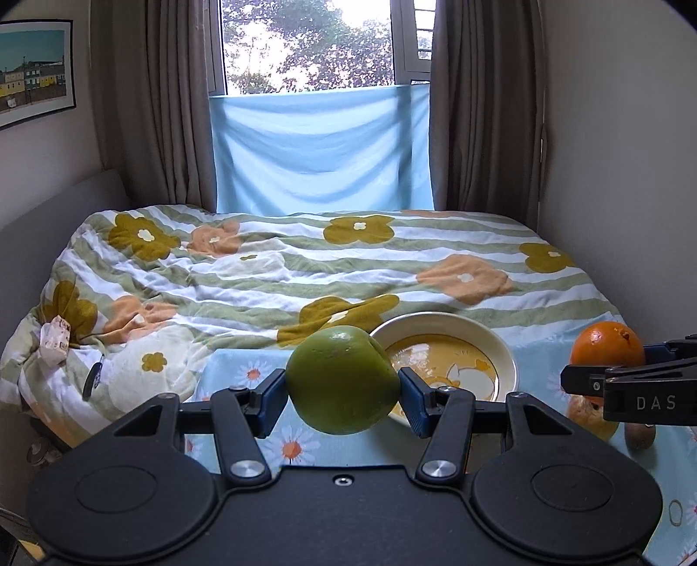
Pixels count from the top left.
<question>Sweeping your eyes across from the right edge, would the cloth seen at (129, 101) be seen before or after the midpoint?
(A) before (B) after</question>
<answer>(B)</answer>
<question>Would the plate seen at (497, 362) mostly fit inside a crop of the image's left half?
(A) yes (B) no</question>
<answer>(B)</answer>
